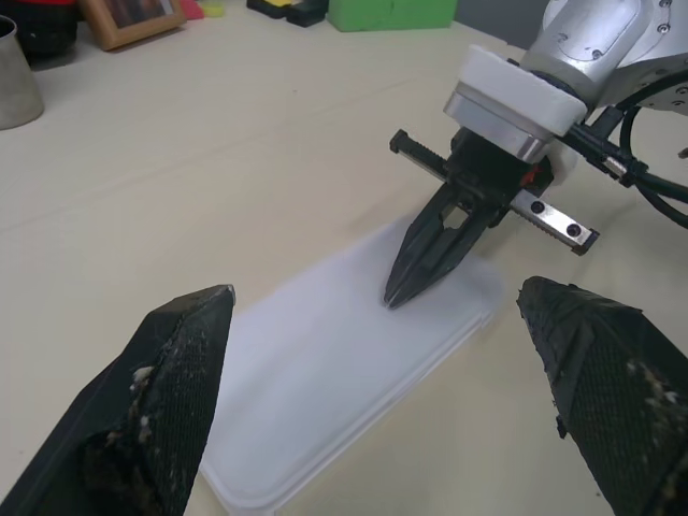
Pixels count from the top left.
I'd like the distance from the camera to the surface at (x=160, y=23).
A) 1055 mm
B) 531 mm
B
Tell me whether the surface at (x=198, y=328) is closer to the camera than the surface at (x=314, y=373).
A) Yes
B) No
A
how much deeper in the frame is the surface at (x=148, y=58) than the surface at (x=526, y=120)
A) 211 mm
B) 333 mm
B
depth from camera for the surface at (x=275, y=296)
A) 117 mm
B) 391 mm
C) 262 mm
D) 175 mm
C
